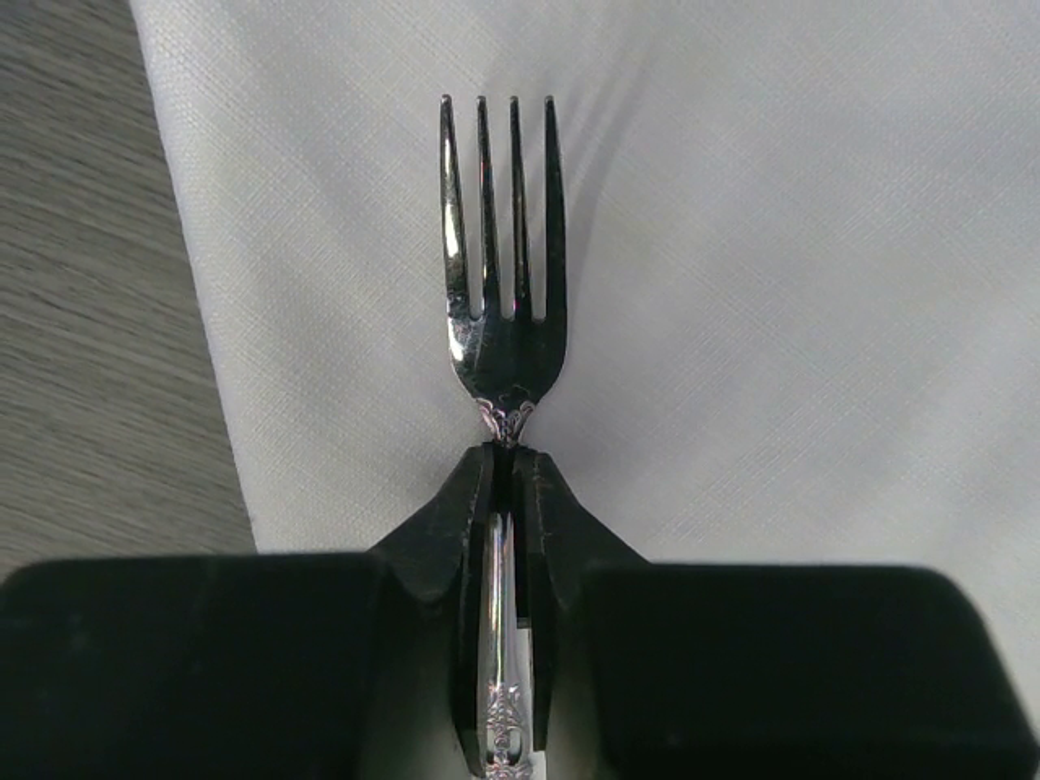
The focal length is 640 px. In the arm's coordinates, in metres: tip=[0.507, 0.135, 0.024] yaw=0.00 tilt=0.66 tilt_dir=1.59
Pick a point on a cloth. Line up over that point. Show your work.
Cloth: pixel (800, 381)
Spot straight below the gripper: (510, 466)
Gap right in the picture ≈ 0.066 m
Gap up in the picture ≈ 0.020 m
Picture right, in the arm's axes = (cos(yaw), sin(yaw)) = (cos(0.00), sin(0.00)) = (1.000, 0.000)
Picture up, in the arm's axes = (-sin(yaw), cos(yaw)) = (0.000, 1.000)
Move = gap right · picture right + gap up · picture up = 0.066 · (1.000, 0.000) + 0.020 · (0.000, 1.000) = (0.066, 0.020) m
Goal = tip + move = (0.507, 0.135) + (0.066, 0.020) = (0.573, 0.155) m
Length of the move = √(0.066² + 0.020²) = 0.069 m
Lined up to begin with (within 0.02 m)? 0.069 ≥ 0.02, so no
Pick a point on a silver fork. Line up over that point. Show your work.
Silver fork: pixel (507, 353)
Spot straight below the gripper: (510, 466)
Gap right in the picture ≈ -0.001 m
Gap up in the picture ≈ 0.027 m
Picture right, in the arm's axes = (cos(yaw), sin(yaw)) = (cos(0.00), sin(0.00)) = (1.000, 0.000)
Picture up, in the arm's axes = (-sin(yaw), cos(yaw)) = (0.000, 1.000)
Move = gap right · picture right + gap up · picture up = -0.001 · (1.000, 0.000) + 0.027 · (0.000, 1.000) = (-0.001, 0.027) m
Goal = tip + move = (0.507, 0.135) + (-0.001, 0.027) = (0.506, 0.162) m
Length of the move = √((-0.001)² + 0.027²) = 0.027 m
Lined up to begin with (within 0.02 m)? 0.027 ≥ 0.02, so no
